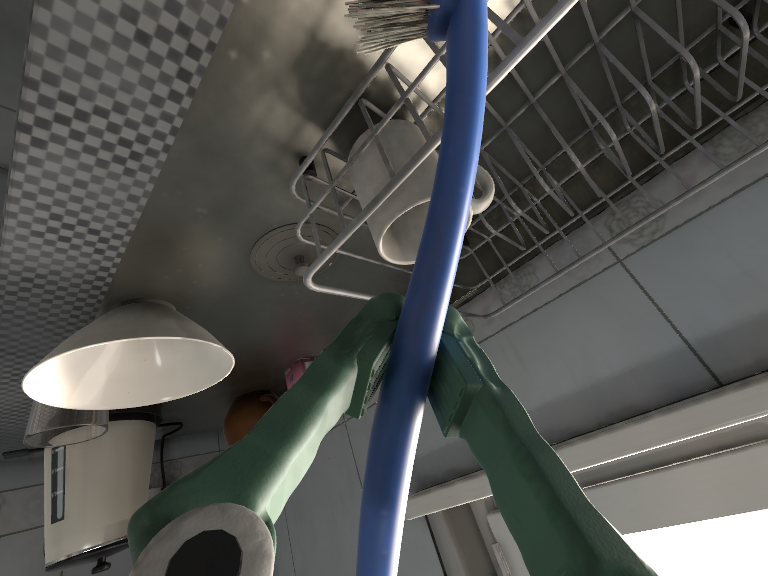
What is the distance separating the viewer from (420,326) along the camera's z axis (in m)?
0.10

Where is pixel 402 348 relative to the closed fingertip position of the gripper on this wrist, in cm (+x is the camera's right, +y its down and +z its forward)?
(-0.4, 0.2, -3.1)

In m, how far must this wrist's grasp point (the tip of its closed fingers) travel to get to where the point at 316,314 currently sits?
0.46

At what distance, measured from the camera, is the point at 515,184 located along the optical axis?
45.2 centimetres

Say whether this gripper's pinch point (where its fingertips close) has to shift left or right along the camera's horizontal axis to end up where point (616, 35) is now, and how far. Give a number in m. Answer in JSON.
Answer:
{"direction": "right", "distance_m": 0.203}

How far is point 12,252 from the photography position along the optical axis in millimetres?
299

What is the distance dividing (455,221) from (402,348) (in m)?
0.04

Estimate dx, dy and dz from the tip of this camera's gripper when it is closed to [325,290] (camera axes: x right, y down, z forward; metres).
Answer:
(-0.058, -0.014, 0.146)

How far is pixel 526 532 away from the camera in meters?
0.07

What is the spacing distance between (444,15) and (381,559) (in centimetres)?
16.3

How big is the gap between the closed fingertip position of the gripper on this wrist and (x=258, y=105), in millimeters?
229

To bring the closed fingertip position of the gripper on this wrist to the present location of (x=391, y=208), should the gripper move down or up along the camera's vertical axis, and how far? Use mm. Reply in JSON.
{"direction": "up", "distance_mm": 72}

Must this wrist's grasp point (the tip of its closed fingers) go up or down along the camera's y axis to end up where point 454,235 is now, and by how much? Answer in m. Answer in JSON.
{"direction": "up", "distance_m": 0.031}

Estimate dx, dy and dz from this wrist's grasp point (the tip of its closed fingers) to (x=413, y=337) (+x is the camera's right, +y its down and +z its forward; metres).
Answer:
(-0.001, -0.001, -0.033)

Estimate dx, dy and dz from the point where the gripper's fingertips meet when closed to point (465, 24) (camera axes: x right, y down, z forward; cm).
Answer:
(1.1, -8.4, -4.6)

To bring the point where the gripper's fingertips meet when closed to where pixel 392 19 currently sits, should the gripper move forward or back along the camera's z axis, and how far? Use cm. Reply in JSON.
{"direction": "back", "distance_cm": 4.1}

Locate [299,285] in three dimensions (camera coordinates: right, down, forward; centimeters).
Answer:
(-12.0, -0.4, 48.6)

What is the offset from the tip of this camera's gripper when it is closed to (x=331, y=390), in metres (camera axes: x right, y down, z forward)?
(-0.023, 0.009, -0.049)

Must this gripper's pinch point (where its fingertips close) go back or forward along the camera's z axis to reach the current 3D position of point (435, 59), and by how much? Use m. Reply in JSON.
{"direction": "forward", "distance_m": 0.067}
